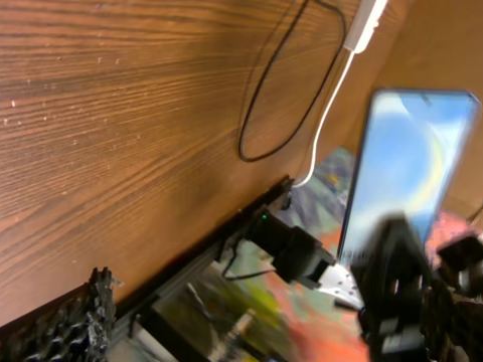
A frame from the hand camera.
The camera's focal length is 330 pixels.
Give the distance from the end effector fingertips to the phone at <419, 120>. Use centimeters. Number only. 17.9
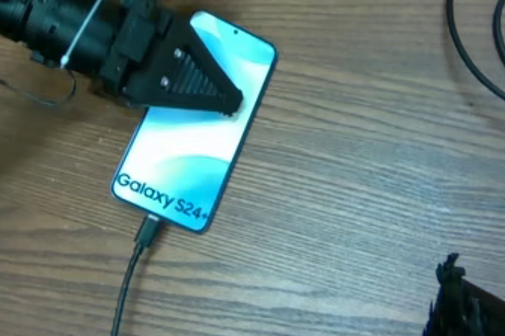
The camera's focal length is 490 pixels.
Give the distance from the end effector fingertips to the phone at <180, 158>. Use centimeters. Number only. 26.8
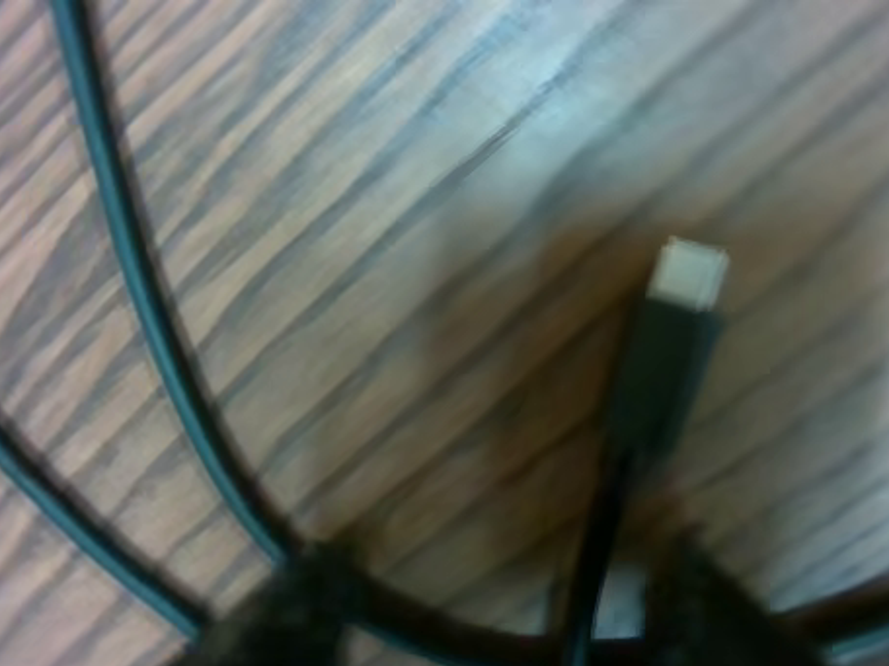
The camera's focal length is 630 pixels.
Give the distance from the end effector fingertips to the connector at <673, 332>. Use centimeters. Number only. 4.4
